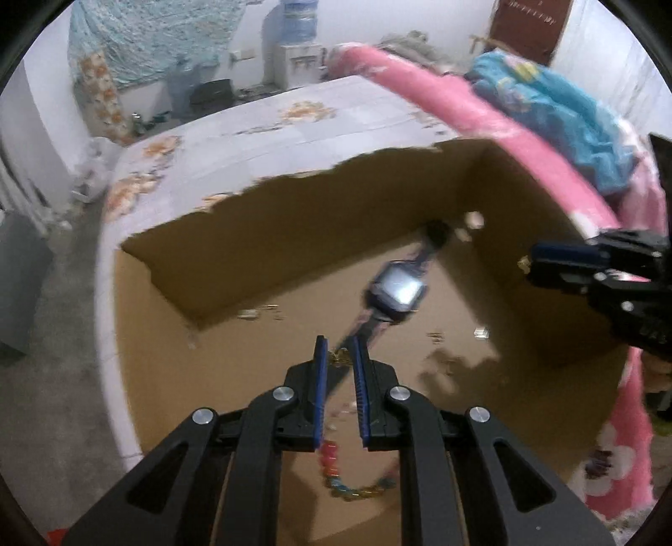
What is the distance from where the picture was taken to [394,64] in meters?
0.46

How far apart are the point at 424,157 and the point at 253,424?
0.630ft

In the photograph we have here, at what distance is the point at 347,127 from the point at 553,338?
40.1 cm

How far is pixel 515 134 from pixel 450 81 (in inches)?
9.61

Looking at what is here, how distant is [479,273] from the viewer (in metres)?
0.24

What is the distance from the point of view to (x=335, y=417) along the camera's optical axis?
172 mm

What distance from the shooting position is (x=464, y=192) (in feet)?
0.77

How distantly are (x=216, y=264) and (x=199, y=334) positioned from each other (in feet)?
0.25

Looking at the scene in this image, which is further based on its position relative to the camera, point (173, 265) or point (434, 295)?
point (434, 295)

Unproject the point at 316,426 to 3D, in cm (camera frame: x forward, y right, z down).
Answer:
(7.0, -0.6, 4.3)

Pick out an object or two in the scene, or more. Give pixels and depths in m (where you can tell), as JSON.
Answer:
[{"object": "open cardboard box", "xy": [252, 235], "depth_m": 0.150}, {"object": "rolled pink blanket", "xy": [462, 114], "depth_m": 0.371}, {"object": "gold openwork ornament", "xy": [340, 359]}, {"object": "dark purple smartwatch", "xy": [397, 290], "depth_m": 0.209}, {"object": "colourful bead bracelet", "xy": [336, 475]}]

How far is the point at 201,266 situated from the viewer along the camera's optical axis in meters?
0.15

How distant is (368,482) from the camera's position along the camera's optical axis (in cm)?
15.0

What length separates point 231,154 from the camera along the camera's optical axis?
31.5 centimetres

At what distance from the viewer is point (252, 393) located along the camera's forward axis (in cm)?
17.6

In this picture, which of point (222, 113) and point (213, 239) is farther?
point (222, 113)

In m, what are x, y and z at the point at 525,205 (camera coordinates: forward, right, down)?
(0.176, 0.168, -0.069)

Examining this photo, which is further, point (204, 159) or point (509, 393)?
point (204, 159)
